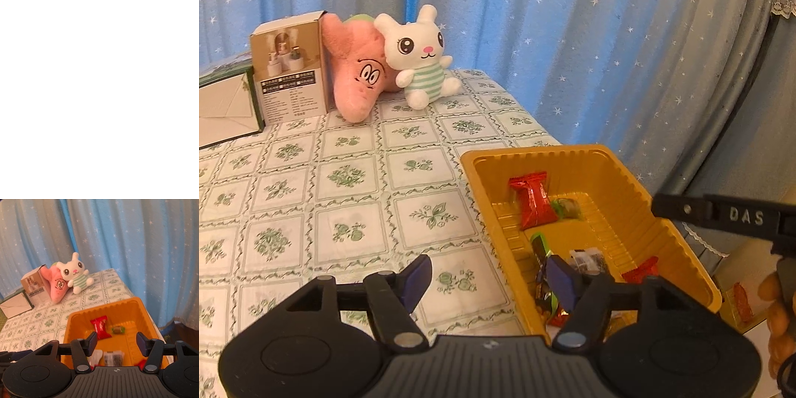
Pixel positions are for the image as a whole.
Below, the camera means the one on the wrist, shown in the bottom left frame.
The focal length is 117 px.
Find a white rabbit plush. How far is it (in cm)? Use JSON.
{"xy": [75, 273], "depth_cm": 50.3}
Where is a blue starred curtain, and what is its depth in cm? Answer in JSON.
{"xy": [148, 253], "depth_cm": 68.6}
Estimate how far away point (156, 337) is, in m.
0.221
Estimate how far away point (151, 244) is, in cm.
63.5
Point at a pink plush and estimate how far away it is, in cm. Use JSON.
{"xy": [58, 286], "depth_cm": 53.3}
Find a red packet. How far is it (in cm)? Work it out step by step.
Position in the image: (100, 327)
Edges: (98, 317), (105, 338)
Size in the image = √((105 − 98)² + (338 − 317)²) = 22 px
Real size ≈ 6.3 cm
Distance from the camera = focal length × real size / size in the image = 117 × 6.3 / 22 = 33.5 cm
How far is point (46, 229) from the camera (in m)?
0.550
